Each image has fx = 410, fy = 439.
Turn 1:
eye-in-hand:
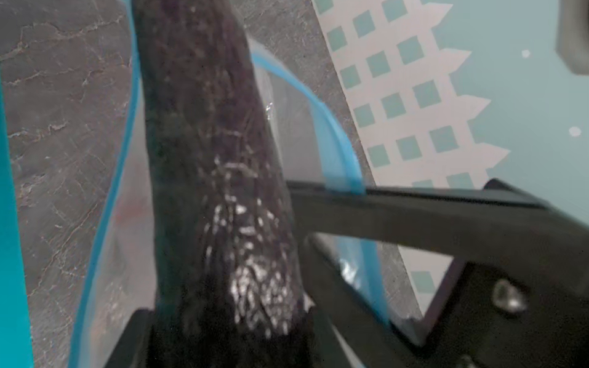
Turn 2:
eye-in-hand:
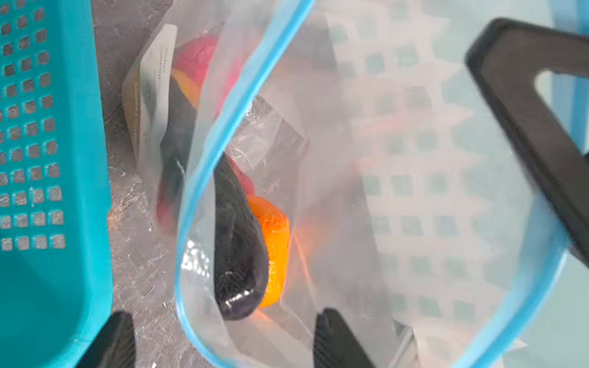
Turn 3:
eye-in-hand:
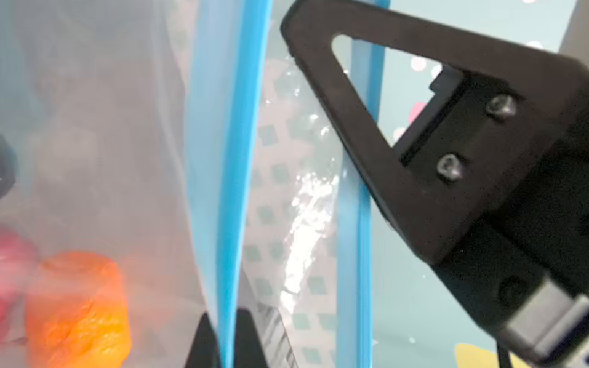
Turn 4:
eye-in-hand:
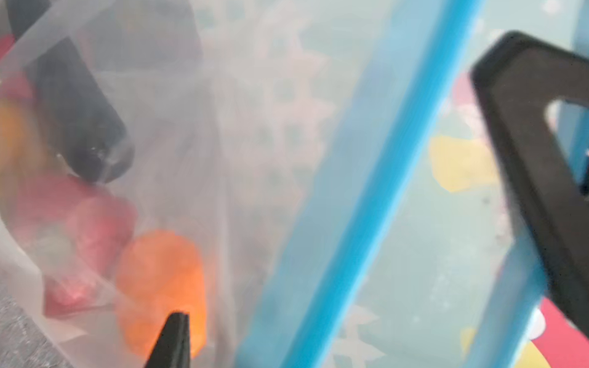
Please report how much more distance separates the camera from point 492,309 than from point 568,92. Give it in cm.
3.8cm
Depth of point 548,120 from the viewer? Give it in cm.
10.9cm
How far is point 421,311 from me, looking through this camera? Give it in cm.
65.2cm
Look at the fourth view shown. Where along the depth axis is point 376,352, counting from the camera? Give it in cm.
70.5cm
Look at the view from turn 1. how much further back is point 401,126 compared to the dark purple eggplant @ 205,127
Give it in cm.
55.4cm
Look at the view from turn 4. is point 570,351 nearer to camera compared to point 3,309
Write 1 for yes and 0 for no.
0
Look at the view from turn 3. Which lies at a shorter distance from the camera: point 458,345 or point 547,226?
point 547,226
